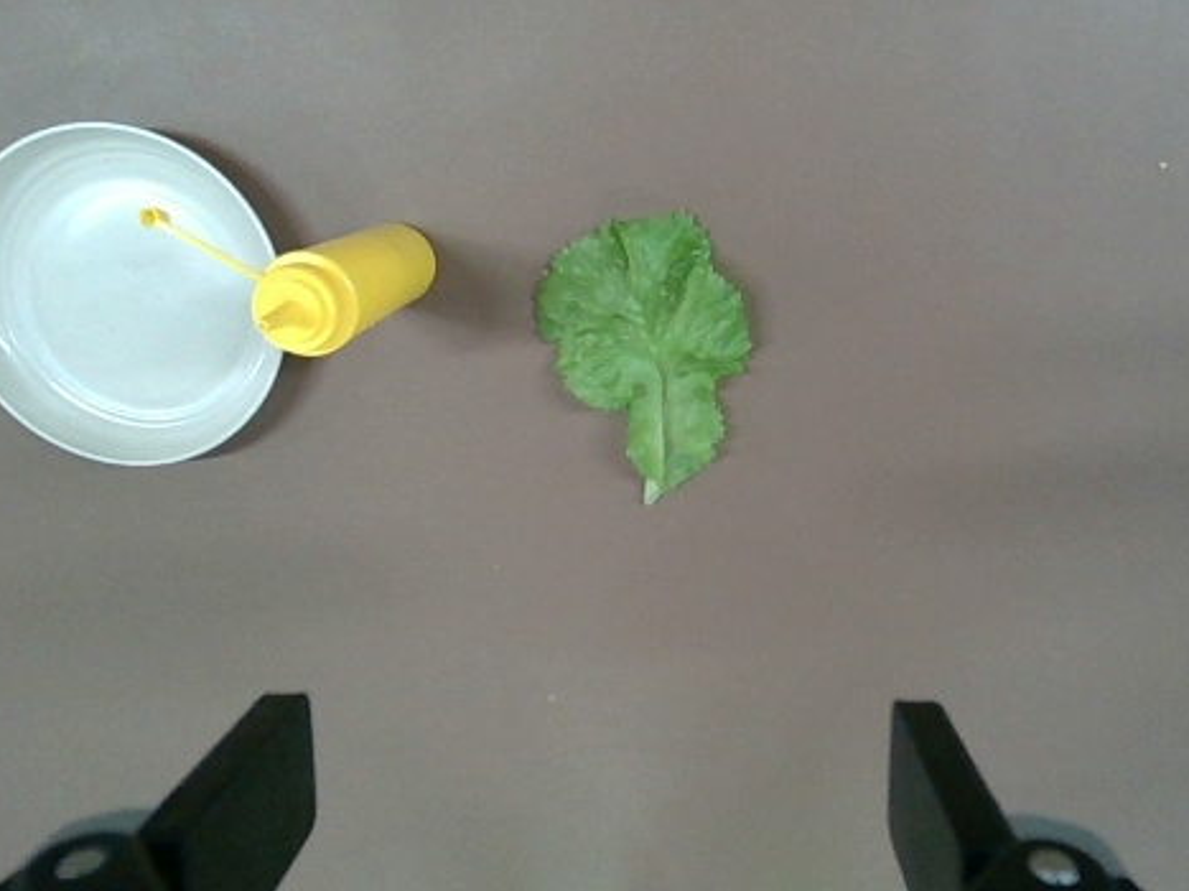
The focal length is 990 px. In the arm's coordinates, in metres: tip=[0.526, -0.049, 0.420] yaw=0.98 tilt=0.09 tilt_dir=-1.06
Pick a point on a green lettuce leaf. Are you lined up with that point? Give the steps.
Green lettuce leaf: pixel (637, 311)
Spot straight below the gripper: (679, 330)
Gap right in the picture ≈ -0.024 m
Gap up in the picture ≈ 0.010 m
Picture right, in the arm's axes = (cos(yaw), sin(yaw)) = (cos(0.98), sin(0.98)) = (0.557, 0.830)
Picture up, in the arm's axes = (-sin(yaw), cos(yaw)) = (-0.830, 0.557)
Move = gap right × picture right + gap up × picture up = -0.024 × (0.557, 0.830) + 0.010 × (-0.830, 0.557) = (-0.022, -0.014) m
Target = tip + move = (0.526, -0.049) + (-0.022, -0.014) = (0.504, -0.063) m
Length of the move = √((-0.022)² + (-0.014)²) = 0.026 m
Lined up (within 0.02 m)? 0.026 ≥ 0.02, so no
